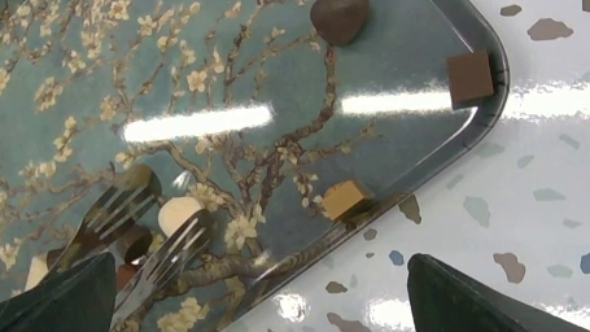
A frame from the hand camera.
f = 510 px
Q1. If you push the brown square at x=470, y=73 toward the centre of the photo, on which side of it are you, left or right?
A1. right

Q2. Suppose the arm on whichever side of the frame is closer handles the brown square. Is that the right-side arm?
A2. yes

